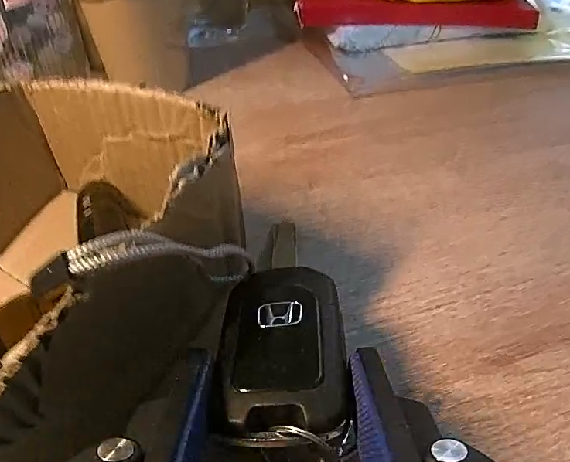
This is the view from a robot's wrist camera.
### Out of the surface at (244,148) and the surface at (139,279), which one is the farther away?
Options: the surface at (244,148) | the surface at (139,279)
the surface at (244,148)

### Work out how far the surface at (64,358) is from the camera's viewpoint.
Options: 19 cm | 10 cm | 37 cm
10 cm

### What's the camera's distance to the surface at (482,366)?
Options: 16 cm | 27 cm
16 cm

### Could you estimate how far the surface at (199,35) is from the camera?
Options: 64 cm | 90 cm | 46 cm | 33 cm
33 cm

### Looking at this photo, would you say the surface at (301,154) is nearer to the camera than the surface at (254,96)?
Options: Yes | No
Yes

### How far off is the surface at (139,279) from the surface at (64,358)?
3 cm

